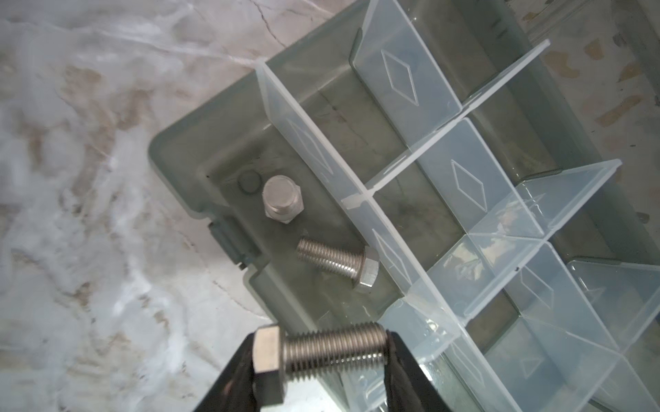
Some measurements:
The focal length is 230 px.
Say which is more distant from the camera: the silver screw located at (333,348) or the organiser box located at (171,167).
The organiser box sits farther back.
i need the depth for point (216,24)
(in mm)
That's 154 mm.
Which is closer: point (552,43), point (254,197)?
Point (254,197), it seems.
